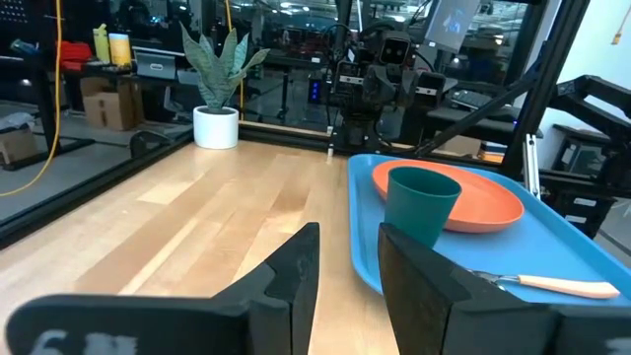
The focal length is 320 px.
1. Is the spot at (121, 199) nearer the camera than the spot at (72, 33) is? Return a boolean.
true
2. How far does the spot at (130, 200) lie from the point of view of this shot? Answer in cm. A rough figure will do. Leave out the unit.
46
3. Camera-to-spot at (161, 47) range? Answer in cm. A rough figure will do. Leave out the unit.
205
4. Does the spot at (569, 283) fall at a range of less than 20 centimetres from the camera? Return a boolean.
false
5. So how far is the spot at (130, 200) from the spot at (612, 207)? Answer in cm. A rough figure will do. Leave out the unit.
100
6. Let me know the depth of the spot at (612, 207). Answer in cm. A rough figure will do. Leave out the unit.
74
